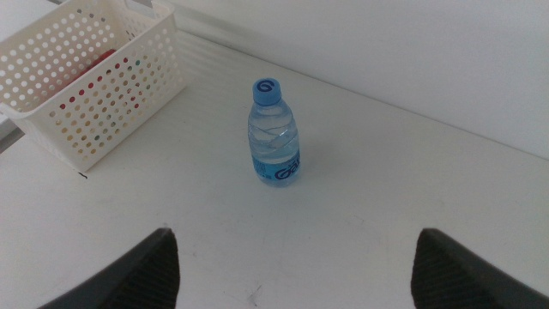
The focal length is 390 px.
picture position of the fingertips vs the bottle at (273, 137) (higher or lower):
lower
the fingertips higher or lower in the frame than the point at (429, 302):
higher
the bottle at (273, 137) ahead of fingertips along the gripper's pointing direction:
34.6 cm
